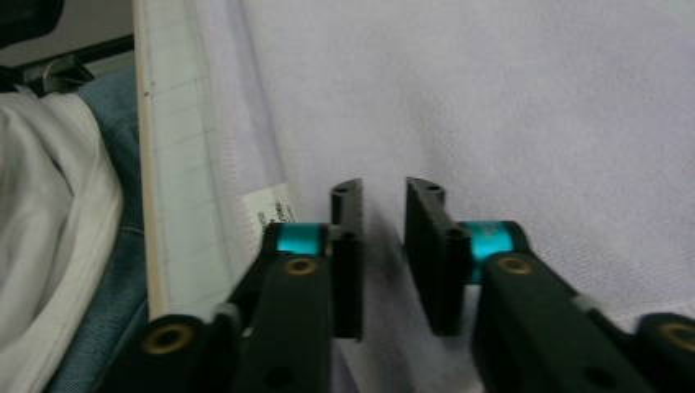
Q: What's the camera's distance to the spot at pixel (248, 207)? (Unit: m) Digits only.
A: 0.142
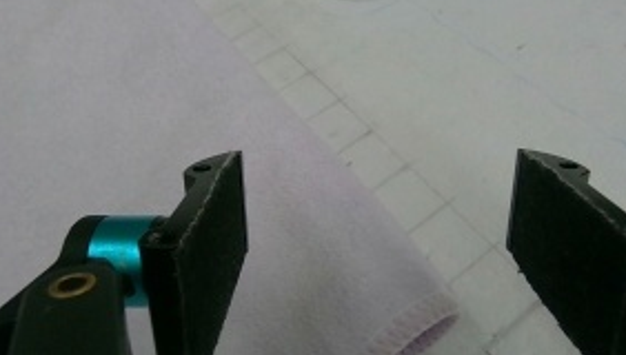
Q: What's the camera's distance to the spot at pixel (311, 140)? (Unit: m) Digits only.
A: 0.174
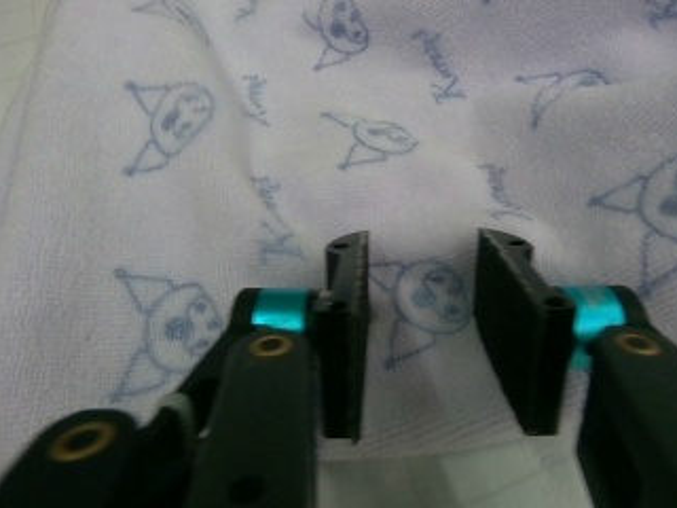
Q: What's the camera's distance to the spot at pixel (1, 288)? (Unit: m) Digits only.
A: 0.101
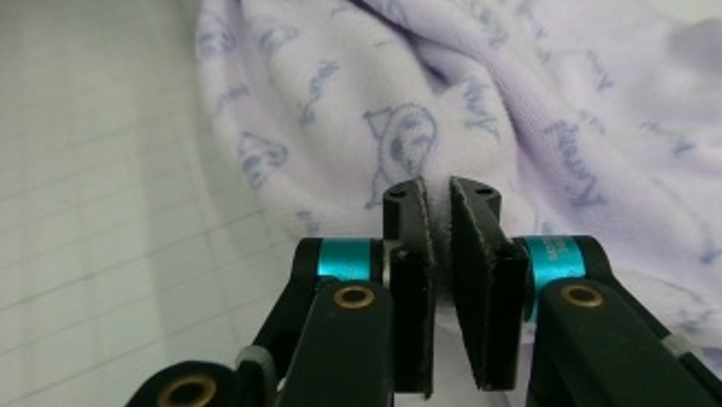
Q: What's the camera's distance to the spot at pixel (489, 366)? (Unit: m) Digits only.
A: 0.084
